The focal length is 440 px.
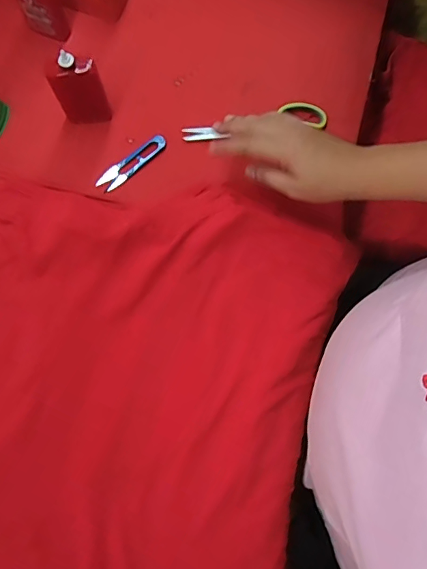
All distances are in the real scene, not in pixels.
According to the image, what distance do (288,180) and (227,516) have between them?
1.243 feet

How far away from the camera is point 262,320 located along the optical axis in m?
0.52

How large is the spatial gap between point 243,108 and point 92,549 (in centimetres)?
56.5

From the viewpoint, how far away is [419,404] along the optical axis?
244 mm

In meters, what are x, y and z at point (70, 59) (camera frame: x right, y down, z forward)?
(-0.157, -0.248, 0.486)

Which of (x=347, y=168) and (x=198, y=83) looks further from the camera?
(x=198, y=83)

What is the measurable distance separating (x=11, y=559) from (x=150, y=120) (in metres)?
0.53

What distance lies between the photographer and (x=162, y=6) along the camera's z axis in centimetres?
63.7

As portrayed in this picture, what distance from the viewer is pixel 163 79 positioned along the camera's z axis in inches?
23.99

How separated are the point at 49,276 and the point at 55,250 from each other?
3.0 centimetres

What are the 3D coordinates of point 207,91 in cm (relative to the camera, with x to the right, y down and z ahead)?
(-0.9, -26.5, 60.6)

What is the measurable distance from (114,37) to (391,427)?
615 millimetres

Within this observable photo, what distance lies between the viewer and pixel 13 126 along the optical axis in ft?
1.93

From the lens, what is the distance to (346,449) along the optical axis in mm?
324

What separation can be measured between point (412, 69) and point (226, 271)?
0.48 m

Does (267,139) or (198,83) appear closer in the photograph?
(267,139)

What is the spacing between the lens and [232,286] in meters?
0.52

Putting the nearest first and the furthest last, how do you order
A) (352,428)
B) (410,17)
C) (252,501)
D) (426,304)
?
(426,304) < (352,428) < (252,501) < (410,17)

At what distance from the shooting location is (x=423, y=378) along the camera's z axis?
9.64 inches

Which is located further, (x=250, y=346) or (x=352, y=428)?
(x=250, y=346)

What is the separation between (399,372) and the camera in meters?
0.28

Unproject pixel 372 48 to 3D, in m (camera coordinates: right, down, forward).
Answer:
(0.224, -0.331, 0.619)

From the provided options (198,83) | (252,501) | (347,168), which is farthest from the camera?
(198,83)
